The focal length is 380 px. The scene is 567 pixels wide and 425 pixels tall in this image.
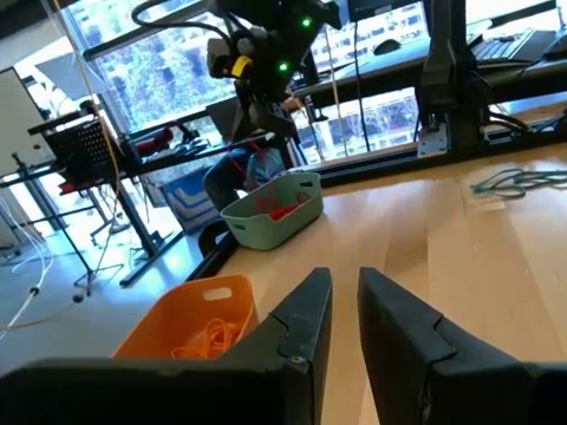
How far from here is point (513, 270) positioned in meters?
0.337

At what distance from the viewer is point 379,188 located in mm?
619

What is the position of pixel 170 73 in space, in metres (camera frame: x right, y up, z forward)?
(-0.937, 1.162, 3.285)

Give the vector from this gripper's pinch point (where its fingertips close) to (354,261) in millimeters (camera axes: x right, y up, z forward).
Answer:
(66, -38, 337)

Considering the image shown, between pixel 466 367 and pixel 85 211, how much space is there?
4.296 m

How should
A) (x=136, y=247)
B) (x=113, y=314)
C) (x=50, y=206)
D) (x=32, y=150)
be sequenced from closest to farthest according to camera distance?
(x=113, y=314)
(x=32, y=150)
(x=136, y=247)
(x=50, y=206)

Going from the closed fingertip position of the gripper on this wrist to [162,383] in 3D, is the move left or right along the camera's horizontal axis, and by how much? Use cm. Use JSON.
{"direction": "left", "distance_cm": 2.9}

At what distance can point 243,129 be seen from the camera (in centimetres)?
54.9

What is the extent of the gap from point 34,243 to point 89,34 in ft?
7.201

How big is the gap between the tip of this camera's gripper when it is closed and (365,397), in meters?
0.205

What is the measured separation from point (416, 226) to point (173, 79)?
3.234 metres

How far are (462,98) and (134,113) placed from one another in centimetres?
338.2

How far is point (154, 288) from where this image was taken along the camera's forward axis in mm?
2457

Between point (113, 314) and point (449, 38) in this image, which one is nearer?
point (449, 38)

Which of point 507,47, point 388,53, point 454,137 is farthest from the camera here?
point 388,53

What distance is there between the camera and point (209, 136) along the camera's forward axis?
7.834 ft

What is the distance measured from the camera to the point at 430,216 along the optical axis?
47.7 cm

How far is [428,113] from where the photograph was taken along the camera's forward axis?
2.414 feet

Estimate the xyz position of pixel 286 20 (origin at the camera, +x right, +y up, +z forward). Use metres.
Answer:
(0.004, 0.223, 0.447)

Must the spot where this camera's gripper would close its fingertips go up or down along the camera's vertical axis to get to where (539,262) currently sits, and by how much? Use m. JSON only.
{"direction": "down", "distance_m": 0.026}

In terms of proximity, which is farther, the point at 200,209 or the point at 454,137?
the point at 200,209

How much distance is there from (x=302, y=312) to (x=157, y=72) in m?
3.609

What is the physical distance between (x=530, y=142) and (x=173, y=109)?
3213 mm

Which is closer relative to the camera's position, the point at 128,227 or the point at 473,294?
the point at 473,294

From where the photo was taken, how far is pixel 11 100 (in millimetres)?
2527

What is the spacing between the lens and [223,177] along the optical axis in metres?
2.521

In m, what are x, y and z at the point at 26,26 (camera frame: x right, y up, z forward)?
(-2.240, 1.628, 3.514)
